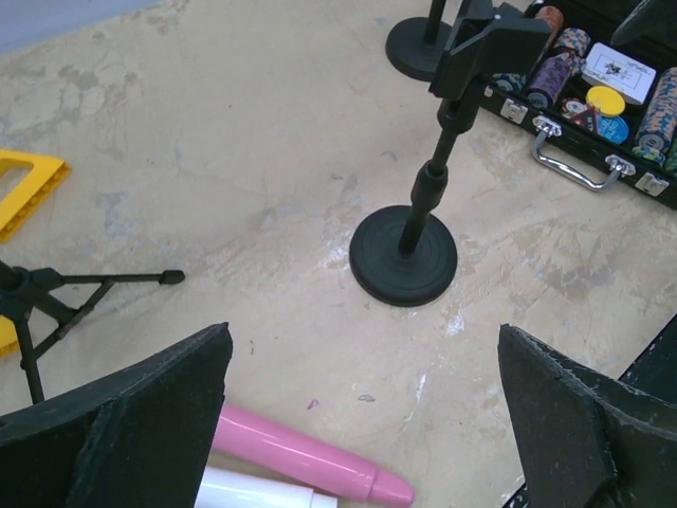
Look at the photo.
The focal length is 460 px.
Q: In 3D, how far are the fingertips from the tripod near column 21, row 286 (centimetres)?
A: 29.7 centimetres
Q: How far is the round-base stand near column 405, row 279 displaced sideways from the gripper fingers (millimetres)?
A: right 25 millimetres
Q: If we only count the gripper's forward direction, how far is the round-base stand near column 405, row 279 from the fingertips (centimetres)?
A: 19.8 centimetres
